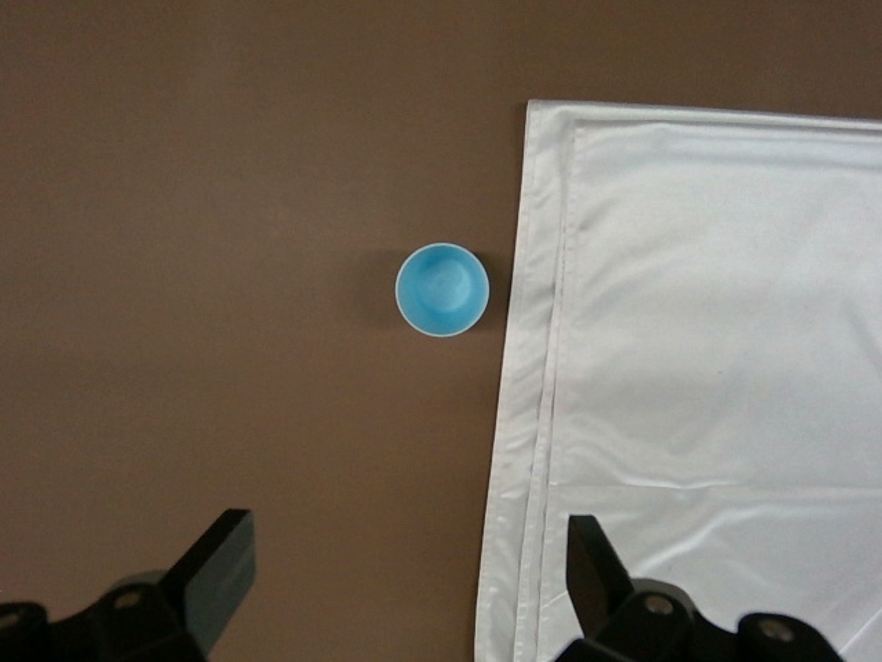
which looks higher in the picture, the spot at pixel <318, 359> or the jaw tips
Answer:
The spot at pixel <318, 359>.
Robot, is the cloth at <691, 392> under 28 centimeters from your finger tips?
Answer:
No.
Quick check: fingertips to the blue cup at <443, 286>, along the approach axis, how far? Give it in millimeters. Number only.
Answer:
358
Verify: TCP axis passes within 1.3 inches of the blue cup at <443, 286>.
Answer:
No.
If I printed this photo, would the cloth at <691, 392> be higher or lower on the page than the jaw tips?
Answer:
Higher.
